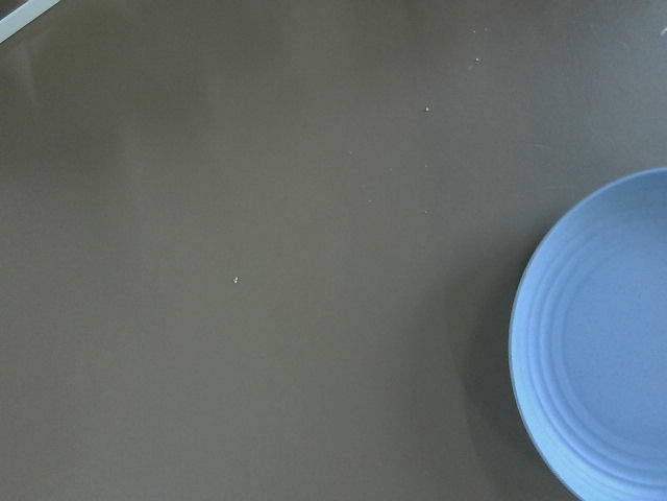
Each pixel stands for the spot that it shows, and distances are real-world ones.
The straight-line distance between pixel x=173, y=200 and pixel x=560, y=314 is 27 centimeters.
Seen from the camera, pixel x=312, y=373 lies at a depth of 32 centimeters.
Seen from the camera, pixel x=451, y=180 lies at a depth of 33 centimeters.
Pixel x=105, y=337 is at a depth of 32 centimeters.
